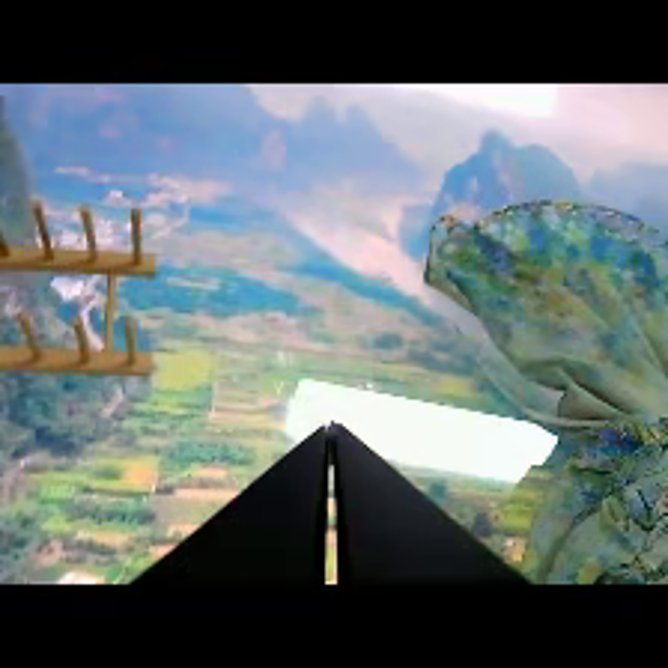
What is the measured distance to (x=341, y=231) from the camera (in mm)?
714

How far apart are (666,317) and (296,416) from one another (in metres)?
0.396

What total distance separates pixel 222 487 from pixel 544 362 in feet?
1.081

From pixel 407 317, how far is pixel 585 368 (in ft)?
0.589

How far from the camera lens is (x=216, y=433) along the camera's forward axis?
0.604 m

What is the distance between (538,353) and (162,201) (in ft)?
1.280

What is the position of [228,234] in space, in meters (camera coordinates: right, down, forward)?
(-0.080, -0.107, 0.686)

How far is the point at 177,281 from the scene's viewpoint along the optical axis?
655 mm

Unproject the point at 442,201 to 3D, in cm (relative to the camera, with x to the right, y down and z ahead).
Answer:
(13.8, -15.2, 75.3)

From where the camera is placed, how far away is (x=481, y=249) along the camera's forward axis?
0.736 metres

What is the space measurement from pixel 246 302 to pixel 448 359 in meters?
0.198

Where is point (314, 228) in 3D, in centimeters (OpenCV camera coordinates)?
(0.3, -11.6, 70.9)

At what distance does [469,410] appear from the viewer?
661 mm

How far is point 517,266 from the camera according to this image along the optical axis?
0.732 metres

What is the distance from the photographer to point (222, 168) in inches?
28.15

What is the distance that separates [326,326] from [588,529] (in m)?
0.292

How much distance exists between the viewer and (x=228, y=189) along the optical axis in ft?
2.320

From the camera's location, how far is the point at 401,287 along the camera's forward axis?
0.700m
